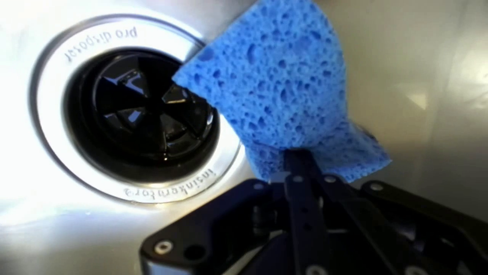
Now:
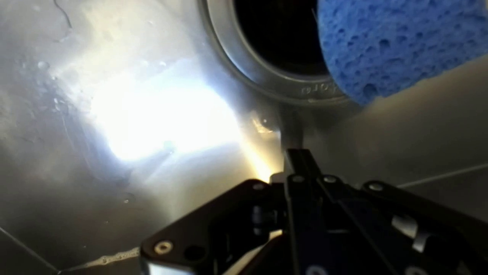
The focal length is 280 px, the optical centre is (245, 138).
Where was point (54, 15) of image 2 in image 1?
out of view
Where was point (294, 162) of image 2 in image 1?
on the gripper
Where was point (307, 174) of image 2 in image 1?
on the gripper
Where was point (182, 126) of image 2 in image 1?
[3, 203]
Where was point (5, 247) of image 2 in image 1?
out of view
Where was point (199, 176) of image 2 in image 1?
[19, 249]
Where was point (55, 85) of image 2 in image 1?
out of view
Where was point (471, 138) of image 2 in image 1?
hidden
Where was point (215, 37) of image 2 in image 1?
[43, 139]
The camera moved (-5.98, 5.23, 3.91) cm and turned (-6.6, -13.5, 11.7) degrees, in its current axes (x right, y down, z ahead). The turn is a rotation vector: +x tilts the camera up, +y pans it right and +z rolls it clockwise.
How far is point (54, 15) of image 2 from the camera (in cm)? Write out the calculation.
Same point in image 1: out of view, so can't triangulate
Estimated depth ≈ 13.8 cm
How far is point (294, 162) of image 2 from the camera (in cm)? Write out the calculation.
Same point in image 1: it moves with the camera, so can't triangulate
Estimated depth ≈ 14.8 cm
